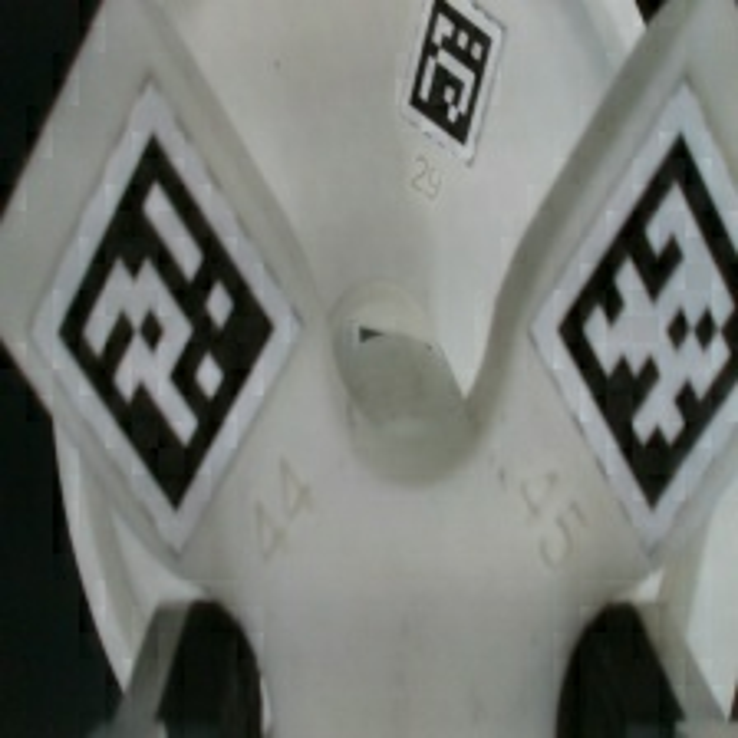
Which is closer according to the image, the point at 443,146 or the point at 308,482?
the point at 308,482

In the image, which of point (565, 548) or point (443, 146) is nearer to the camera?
point (565, 548)

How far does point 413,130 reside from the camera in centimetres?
17.0

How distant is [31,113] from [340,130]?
10.0cm

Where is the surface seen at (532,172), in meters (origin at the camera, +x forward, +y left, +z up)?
(0.173, -0.052, 0.036)

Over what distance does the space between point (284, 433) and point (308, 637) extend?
1.5 centimetres

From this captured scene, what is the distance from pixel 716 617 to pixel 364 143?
5.59 inches

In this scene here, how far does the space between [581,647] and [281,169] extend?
131mm

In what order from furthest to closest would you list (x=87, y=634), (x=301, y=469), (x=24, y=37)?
(x=87, y=634) → (x=24, y=37) → (x=301, y=469)

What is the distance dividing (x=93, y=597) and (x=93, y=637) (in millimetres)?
26

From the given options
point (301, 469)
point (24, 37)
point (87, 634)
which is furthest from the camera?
point (87, 634)

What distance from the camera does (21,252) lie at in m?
0.06

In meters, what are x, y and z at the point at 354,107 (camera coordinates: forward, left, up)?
(0.168, 0.006, 0.047)

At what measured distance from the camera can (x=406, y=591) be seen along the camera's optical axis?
2.48 inches

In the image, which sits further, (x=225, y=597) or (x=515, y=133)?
(x=515, y=133)

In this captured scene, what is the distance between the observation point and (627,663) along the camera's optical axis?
2.41 inches

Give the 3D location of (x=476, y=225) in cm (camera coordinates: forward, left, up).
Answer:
(17.5, -3.4, 2.6)

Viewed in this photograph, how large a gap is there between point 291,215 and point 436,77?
53mm

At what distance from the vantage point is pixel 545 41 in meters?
0.17

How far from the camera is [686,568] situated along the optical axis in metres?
0.17

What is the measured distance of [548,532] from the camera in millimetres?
61

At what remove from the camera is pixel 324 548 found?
6.2 centimetres

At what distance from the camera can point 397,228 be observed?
0.17 meters
